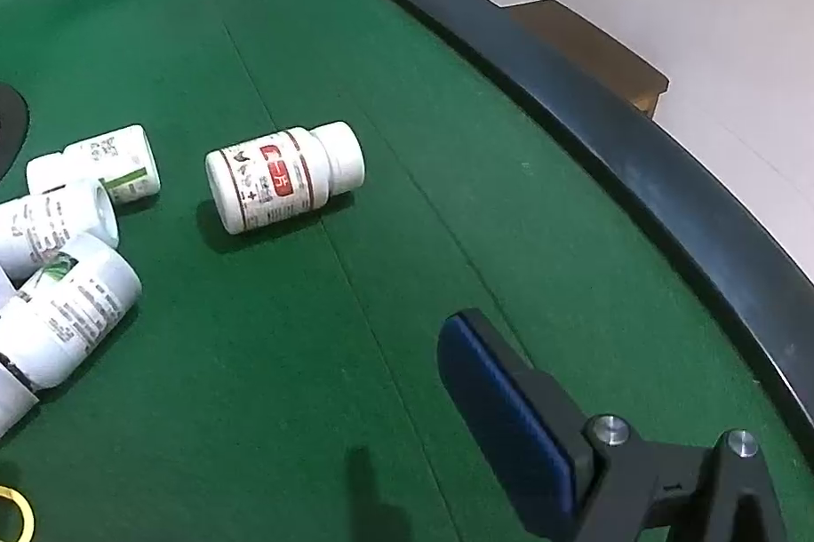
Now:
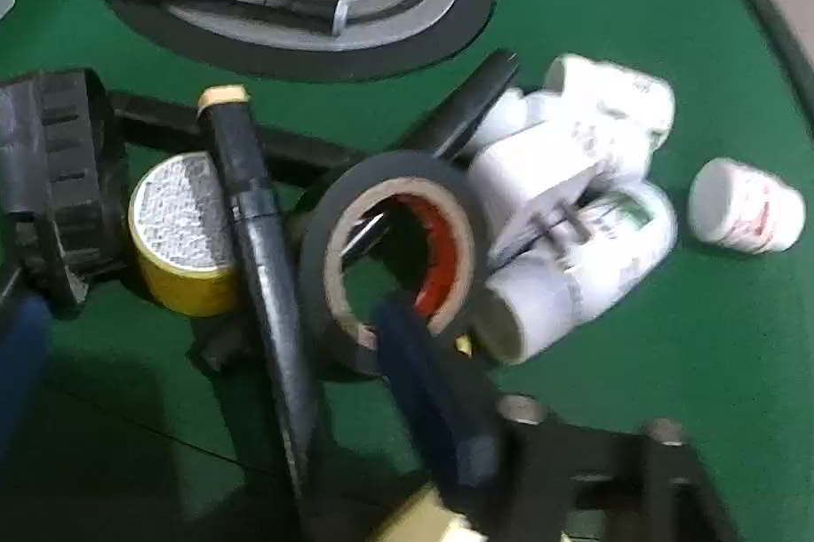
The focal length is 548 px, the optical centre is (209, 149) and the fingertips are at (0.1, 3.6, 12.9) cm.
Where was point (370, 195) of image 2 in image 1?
out of view
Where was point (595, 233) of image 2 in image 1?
[9, 304]
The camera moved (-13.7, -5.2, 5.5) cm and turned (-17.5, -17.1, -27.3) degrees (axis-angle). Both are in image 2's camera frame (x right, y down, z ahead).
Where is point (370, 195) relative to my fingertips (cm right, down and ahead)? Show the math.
Match in image 1: out of view, so can't triangulate
Depth by eye ≈ 13.8 cm
Right of the camera ≈ 4.2 cm
Down from the camera ≈ 1.2 cm
Offset = (right, down, depth) - fingertips = (4.2, 1.2, 13.8) - (0.1, 3.6, 12.9) = (4.1, -2.4, 0.9) cm
Between the fingers? no
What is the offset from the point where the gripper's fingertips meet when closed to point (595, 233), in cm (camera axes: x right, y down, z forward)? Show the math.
Match in image 1: (9, 304)
Lens distortion: too large to triangulate
Depth by eye ≈ 13.8 cm
Right of the camera ≈ 12.0 cm
Down from the camera ≈ 2.6 cm
Offset = (right, down, depth) - fingertips = (12.0, 2.6, 13.8) - (0.1, 3.6, 12.9) = (11.9, -1.0, 0.9) cm
Between the fingers? no
